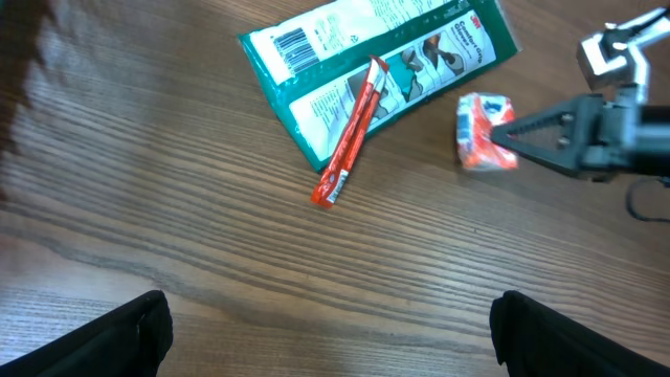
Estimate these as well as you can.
**The green packet near (443, 40) would end up on which side, right or left, if the picture were turned through 180°?**
left

**Counting objects from the left edge of the photo, would the green packet near (443, 40) be counted before the barcode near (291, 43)?**
no

